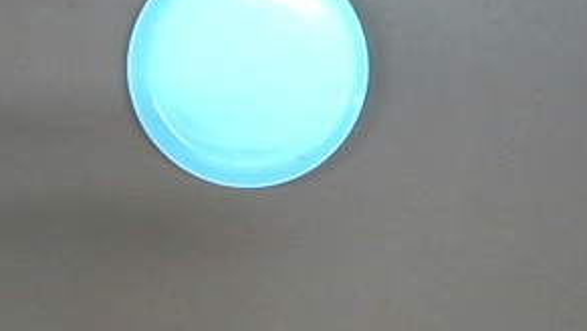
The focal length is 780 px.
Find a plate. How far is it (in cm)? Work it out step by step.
Pixel: (249, 71)
Edge pixels: (139, 13), (356, 121)
Apparent size = sqrt((356 - 139)**2 + (121 - 13)**2) = 242 px
True size ~ 18.7 cm
Distance = focal length * true size / apparent size = 780 * 18.7 / 242 = 60.3 cm
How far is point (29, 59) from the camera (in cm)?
61.5
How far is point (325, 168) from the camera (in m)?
0.622
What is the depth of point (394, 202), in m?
0.624
